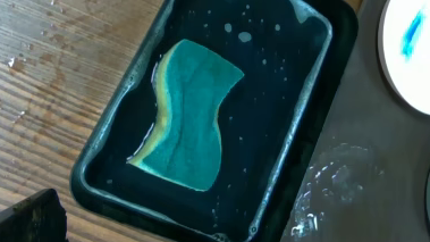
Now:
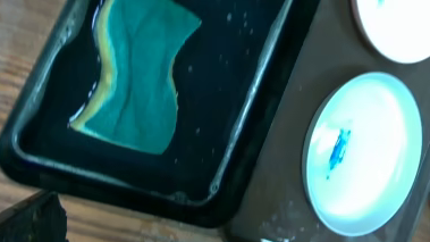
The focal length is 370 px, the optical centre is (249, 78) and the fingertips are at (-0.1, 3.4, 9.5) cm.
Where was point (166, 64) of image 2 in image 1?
[213, 110]
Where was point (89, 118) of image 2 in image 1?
[145, 156]
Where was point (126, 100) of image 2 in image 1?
[178, 140]
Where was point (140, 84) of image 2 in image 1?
[190, 127]
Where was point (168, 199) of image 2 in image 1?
[210, 237]
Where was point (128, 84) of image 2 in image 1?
[181, 126]
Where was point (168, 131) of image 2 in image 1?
[213, 170]
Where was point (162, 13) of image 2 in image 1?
[211, 65]
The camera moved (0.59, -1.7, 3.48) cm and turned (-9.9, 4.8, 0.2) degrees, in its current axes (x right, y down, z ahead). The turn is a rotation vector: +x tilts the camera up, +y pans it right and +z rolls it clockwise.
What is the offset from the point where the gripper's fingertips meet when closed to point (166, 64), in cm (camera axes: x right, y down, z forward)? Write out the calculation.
Same point in image 1: (213, 110)
Lens distortion: small
With the camera's turn undone = (213, 110) rotated by (9.9, -4.8, -0.2) degrees = (181, 46)
Disparity in y = 46 - 64 = -18 px
Pixels from centre = 46 - 78 = -32 px
Depth = (focal length * move down - pixels from centre * move ahead) / disparity = (370 * (-1.7) - (-32) * 3.48) / (-18) = (-629 - (-111.36)) / (-18) = -517.64 / (-18) = 28.8 cm
Right of the camera = (x - centre x) * depth / focal length = (166 - 249) * 28.8 / 370 = -6.5 cm
Down from the camera = (y - centre y) * depth / focal length = (64 - 78) * 28.8 / 370 = -1.1 cm
From the fingertips = (right, down, depth) - fingertips = (-6.5, -1.1, 28.8) - (-0.1, 3.4, 9.5) = (-6.4, -4.5, 19.3) cm
Between the fingers? no
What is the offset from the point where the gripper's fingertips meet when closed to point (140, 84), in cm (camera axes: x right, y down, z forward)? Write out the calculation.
Same point in image 1: (190, 127)
Lens distortion: small
With the camera's turn undone = (190, 127) rotated by (9.9, -4.8, -0.2) degrees = (158, 63)
Disparity in y = 63 - 84 = -21 px
Pixels from centre = 63 - 78 = -15 px
Depth = (focal length * move down - pixels from centre * move ahead) / disparity = (370 * (-1.7) - (-15) * 3.48) / (-21) = (-629 - (-52.2)) / (-21) = -576.8 / (-21) = 27.5 cm
Right of the camera = (x - centre x) * depth / focal length = (140 - 249) * 27.5 / 370 = -8.1 cm
Down from the camera = (y - centre y) * depth / focal length = (84 - 78) * 27.5 / 370 = 0.4 cm
From the fingertips = (right, down, depth) - fingertips = (-8.1, 0.4, 27.5) - (-0.1, 3.4, 9.5) = (-8.0, -3.0, 18.0) cm
Between the fingers? no
